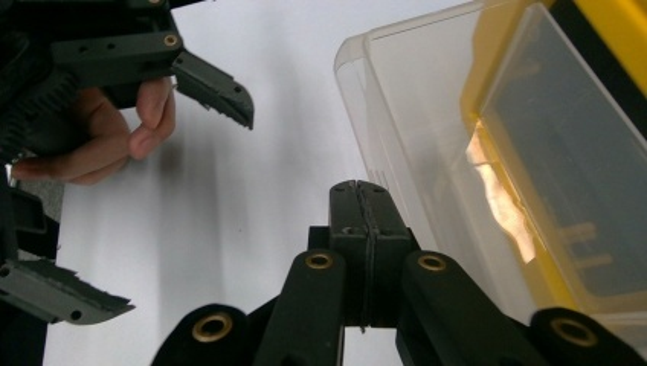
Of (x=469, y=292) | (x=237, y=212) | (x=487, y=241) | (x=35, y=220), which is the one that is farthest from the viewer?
(x=237, y=212)

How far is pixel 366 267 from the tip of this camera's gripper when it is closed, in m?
0.036

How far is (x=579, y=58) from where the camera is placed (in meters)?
0.120

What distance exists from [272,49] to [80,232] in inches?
7.70

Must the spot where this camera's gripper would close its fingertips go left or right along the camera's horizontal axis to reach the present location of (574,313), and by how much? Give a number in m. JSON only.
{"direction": "right", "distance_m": 0.036}

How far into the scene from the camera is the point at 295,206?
0.702ft

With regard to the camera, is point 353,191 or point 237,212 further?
point 237,212

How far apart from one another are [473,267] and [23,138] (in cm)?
22.1

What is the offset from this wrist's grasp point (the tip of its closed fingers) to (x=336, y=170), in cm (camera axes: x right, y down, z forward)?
(0.0, -1.5, 10.8)

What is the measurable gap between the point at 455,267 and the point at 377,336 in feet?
0.409

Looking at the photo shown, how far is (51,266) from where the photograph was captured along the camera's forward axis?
11.9cm

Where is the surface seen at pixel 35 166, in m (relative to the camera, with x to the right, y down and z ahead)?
(-0.150, -0.008, 0.172)

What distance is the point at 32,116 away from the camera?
136 millimetres

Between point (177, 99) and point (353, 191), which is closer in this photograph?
point (353, 191)

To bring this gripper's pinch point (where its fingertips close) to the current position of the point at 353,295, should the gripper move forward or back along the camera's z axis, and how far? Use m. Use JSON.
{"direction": "back", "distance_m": 0.033}

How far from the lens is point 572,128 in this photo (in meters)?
0.132

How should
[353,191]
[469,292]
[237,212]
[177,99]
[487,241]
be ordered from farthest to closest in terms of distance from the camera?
[177,99] > [237,212] > [487,241] > [353,191] > [469,292]

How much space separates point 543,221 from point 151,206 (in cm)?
23.7

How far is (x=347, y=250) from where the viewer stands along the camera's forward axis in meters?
0.079

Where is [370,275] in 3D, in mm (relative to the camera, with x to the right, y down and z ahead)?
(11, 22, 79)

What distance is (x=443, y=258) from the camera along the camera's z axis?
7.4 centimetres

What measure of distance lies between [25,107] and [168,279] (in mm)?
119

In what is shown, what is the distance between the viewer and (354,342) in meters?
0.178

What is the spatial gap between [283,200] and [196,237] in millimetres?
61

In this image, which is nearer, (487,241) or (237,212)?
(487,241)

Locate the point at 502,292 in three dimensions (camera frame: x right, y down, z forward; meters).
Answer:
(0.097, 0.059, 0.178)

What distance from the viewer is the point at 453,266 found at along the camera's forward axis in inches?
2.81
